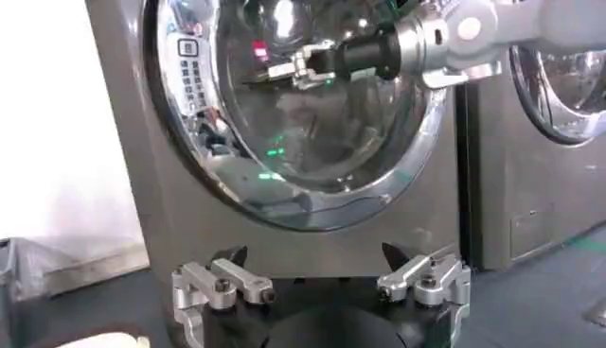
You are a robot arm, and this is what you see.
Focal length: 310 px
Query: For the spot at pixel (474, 290) and the spot at pixel (160, 240), which is farther from the camera?
1. the spot at pixel (160, 240) 2. the spot at pixel (474, 290)
Result: 2
Query: What's nearer the camera in this picture, the spot at pixel (557, 63) or the spot at pixel (167, 262)?
1. the spot at pixel (557, 63) 2. the spot at pixel (167, 262)
Result: 2
Query: I need to know if the spot at pixel (235, 228) is closer than 100 cm to the camera.
1. Yes 2. No
Result: 1
Query: Need depth of the spot at pixel (181, 252) from the camera.
1. 6 cm 2. 25 cm 3. 52 cm 4. 13 cm
Result: 3
Query: What's the distance to the spot at pixel (219, 234) from the camera position?
1. 54 cm 2. 84 cm
Result: 1
Query: Please determine how far apart the spot at pixel (235, 228) and the spot at pixel (219, 234) are.
1. 5 cm 2. 3 cm
Result: 2
